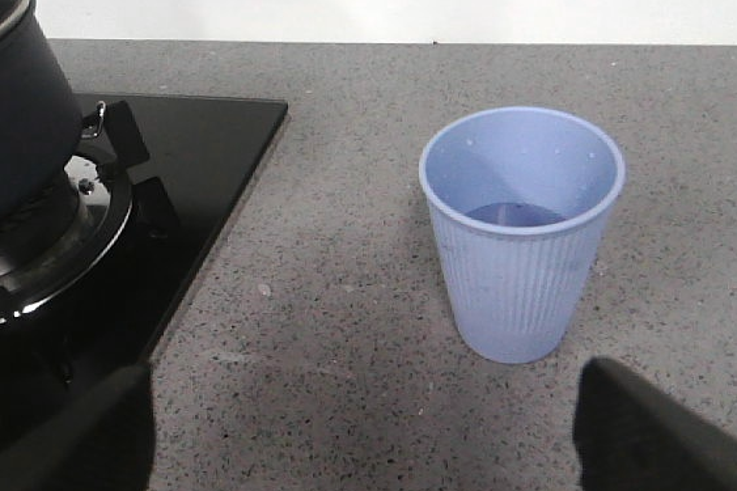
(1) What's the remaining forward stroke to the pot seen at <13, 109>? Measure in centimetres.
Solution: Roughly 23.2 cm ahead of the tips.
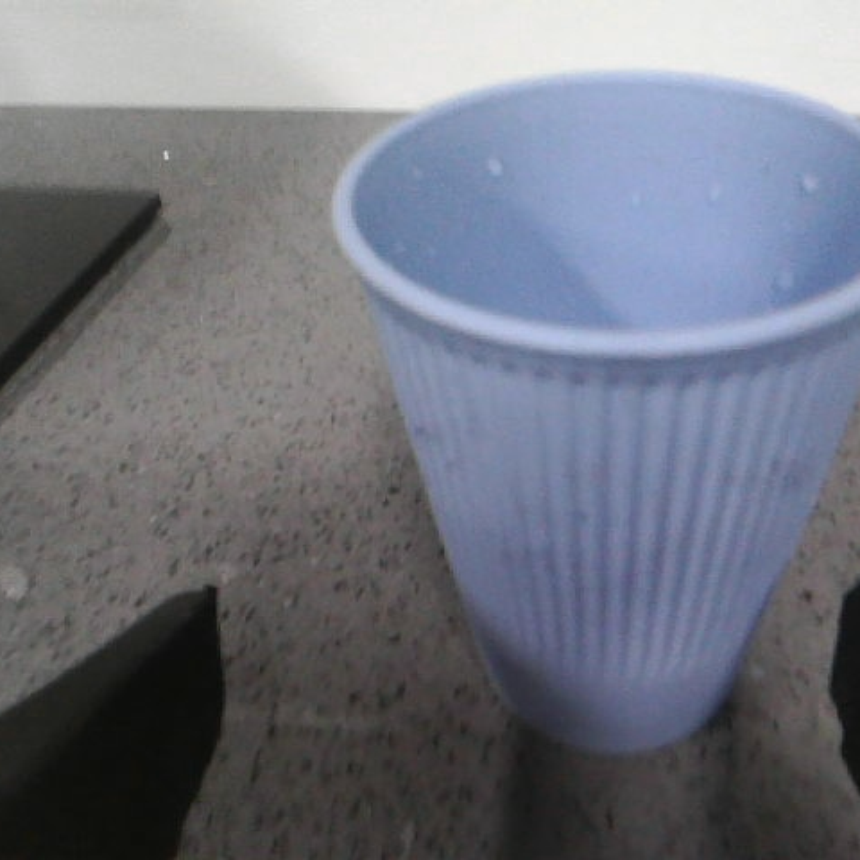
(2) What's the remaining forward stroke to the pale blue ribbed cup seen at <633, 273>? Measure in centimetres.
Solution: Roughly 6.1 cm ahead of the tips.
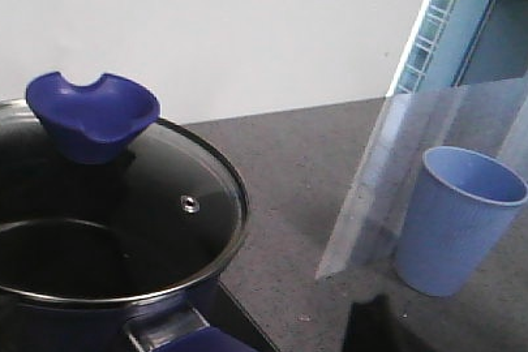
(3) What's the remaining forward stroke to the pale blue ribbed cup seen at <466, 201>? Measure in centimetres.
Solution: Roughly 32.5 cm ahead of the tips.
